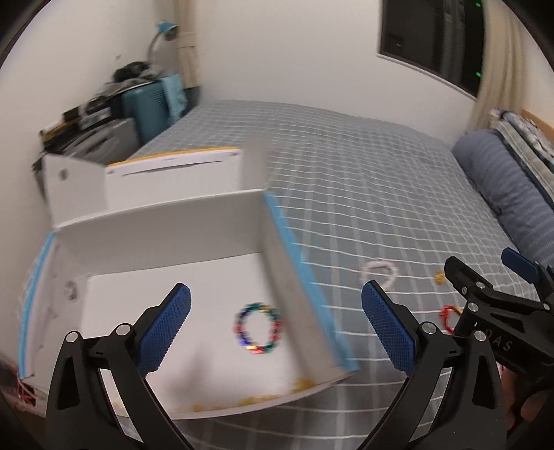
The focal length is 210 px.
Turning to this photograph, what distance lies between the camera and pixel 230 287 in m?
0.290

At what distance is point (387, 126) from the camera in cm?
90.0

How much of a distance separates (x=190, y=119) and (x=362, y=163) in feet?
2.583

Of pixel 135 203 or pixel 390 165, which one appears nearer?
pixel 135 203

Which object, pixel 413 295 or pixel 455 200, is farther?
pixel 455 200

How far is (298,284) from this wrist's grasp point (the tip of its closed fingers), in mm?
65

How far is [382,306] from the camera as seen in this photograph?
8.6 centimetres

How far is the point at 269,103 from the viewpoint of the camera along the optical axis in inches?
38.74

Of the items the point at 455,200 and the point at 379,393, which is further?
the point at 455,200

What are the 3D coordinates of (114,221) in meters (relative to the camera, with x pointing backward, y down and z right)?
(-0.220, -0.008, -0.209)

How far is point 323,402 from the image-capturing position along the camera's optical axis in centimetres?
17.7

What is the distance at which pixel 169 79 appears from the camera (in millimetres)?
759

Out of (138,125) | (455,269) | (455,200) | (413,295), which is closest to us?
(455,269)

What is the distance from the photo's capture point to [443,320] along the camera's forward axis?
24.2cm

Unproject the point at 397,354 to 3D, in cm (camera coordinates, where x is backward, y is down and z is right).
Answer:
(-6.6, 5.3, 5.1)

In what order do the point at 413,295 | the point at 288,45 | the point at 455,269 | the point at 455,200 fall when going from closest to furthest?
the point at 455,269, the point at 413,295, the point at 455,200, the point at 288,45

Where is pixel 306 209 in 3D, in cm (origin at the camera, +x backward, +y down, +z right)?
(-44.1, -3.6, 6.5)

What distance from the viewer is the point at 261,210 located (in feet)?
0.936

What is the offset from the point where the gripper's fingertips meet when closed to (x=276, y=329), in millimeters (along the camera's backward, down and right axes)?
(-118, 94, 1)

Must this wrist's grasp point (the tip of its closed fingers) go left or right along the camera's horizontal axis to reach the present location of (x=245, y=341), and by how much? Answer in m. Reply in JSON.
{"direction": "left", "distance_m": 0.036}

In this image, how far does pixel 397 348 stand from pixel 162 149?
0.842 m

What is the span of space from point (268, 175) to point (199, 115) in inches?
25.44

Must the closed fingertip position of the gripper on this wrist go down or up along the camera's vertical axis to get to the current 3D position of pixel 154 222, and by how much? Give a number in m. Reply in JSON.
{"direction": "up", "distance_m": 0.041}

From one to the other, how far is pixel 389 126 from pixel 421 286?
3.024ft

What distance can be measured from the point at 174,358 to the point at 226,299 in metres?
0.111

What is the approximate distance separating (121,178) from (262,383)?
19.27 inches

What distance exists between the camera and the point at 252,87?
97.5cm
